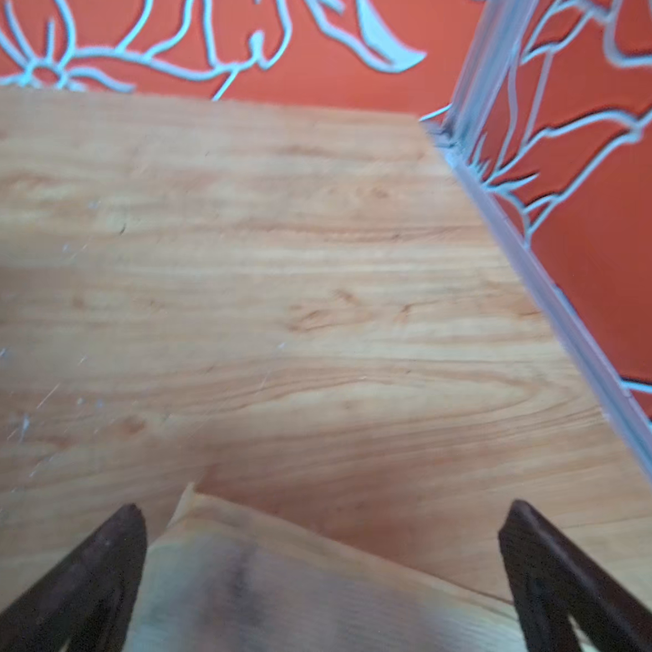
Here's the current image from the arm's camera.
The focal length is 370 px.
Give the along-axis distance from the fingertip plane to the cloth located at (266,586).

approximately 2.4 cm

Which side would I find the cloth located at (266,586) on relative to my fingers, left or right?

left

